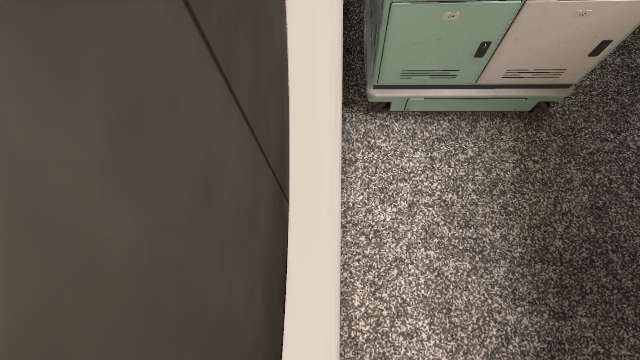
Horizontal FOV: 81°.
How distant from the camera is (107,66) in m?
0.261

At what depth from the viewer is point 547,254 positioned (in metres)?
1.072

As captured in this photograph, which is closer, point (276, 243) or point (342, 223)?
point (276, 243)

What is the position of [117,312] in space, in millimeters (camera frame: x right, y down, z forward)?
(-148, 97, 276)

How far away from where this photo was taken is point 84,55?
0.238 meters

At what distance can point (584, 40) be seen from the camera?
0.853 meters

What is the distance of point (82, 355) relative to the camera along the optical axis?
23.9 centimetres

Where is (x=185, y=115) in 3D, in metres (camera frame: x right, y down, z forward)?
(-0.139, -0.067, 0.392)

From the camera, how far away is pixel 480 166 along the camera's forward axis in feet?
3.820

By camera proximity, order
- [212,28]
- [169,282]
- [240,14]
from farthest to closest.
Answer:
[240,14], [212,28], [169,282]

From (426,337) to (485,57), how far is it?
0.740 m

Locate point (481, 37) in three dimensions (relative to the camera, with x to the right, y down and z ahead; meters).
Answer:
(0.364, -0.322, 0.853)

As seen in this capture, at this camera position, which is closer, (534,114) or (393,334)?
(393,334)

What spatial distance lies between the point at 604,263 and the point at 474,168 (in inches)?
16.98

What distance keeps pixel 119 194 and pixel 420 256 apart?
946 millimetres

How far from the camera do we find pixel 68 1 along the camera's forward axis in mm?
224

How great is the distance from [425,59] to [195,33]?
26.26 inches

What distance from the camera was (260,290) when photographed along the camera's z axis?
2.505 ft

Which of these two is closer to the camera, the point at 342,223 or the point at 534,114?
the point at 342,223

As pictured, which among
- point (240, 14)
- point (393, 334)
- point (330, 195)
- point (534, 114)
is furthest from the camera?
point (534, 114)

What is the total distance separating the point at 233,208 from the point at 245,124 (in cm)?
15.1

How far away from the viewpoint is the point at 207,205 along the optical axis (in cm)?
45.8

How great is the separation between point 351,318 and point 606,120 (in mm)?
1005
